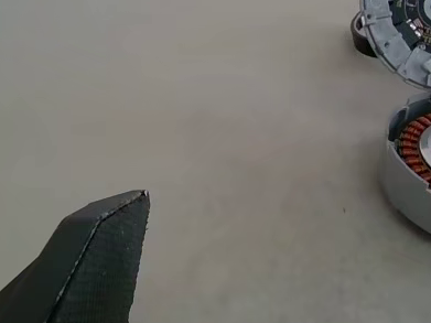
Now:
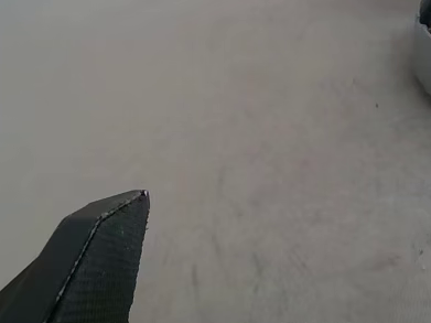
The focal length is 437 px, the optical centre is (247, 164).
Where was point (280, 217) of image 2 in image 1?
[247, 318]
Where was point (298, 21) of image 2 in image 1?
[277, 113]
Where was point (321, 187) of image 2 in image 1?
[288, 290]
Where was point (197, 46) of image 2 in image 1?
[180, 127]
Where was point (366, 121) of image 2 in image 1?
[334, 225]
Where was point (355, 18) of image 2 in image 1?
[330, 117]
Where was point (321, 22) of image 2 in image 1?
[298, 117]
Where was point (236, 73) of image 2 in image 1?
[215, 160]
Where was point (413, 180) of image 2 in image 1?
[374, 291]
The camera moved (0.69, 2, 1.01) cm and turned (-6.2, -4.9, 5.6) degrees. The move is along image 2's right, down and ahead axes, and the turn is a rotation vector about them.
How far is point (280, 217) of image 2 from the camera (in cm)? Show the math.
In image 1: (247, 318)
Lens distortion: small
With the camera's turn undone = (247, 318) rotated by (6.2, 4.9, -5.6) degrees = (296, 265)
Parallax in y = 265 - 217 = 48 px
Pixels from centre = 265 - 164 = 101 px
Depth = (focal length * move down - pixels from centre * move ahead) / parallax = (437 * 2 - 101 * 1.01) / 48 = (874 - 102.01) / 48 = 771.99 / 48 = 16.1 cm
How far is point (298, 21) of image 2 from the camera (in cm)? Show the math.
In image 1: (277, 113)
Lens distortion: small
With the camera's turn undone = (277, 113) rotated by (6.2, 4.9, -5.6) degrees = (308, 59)
Parallax in y = 59 - 21 = 38 px
Pixels from centre = 59 - 164 = -105 px
Depth = (focal length * move down - pixels from centre * move ahead) / parallax = (437 * 2 - (-105) * 1.01) / 38 = (874 - (-106.05)) / 38 = 980.05 / 38 = 25.8 cm
